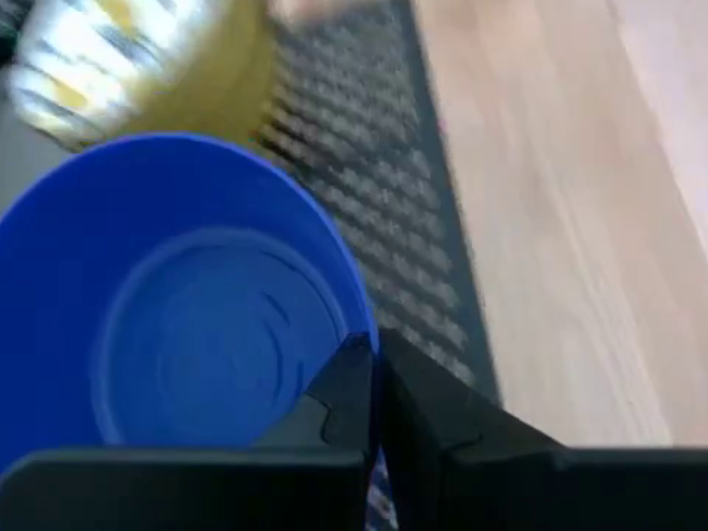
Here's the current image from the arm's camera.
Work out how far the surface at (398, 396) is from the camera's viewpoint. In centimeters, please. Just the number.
8
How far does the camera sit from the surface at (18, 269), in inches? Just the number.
5
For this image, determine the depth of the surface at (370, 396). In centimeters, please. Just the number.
7
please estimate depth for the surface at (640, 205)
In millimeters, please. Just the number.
335
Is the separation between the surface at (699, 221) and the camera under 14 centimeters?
No
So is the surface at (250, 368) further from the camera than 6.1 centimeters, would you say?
Yes
